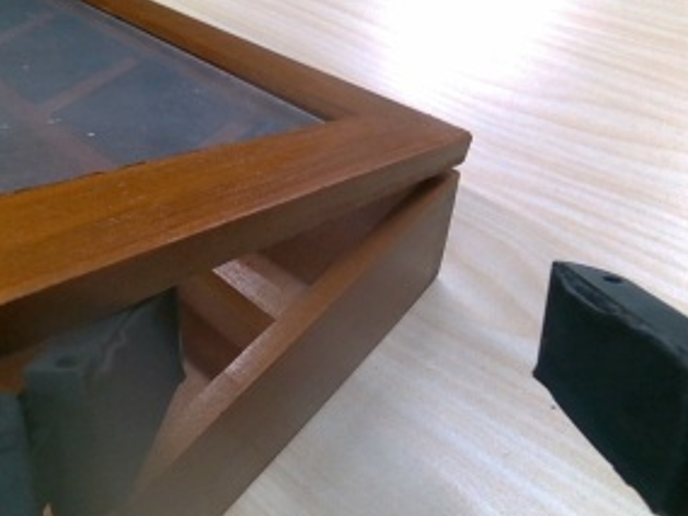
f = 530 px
**Quick one: depth of the surface at (61, 350)? (in centimetres)**
6.6

**For this image, determine the depth of the surface at (71, 207). (in centimetres)**
8.0

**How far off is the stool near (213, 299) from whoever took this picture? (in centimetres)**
not in this picture

**At which pixel can you see the bare table, and how far away, in centimetres?**
(577, 127), 24.7 cm

**Which is nearer to us in this shot, the surface at (480, 83) or the lid near (102, 231)?**
lid near (102, 231)

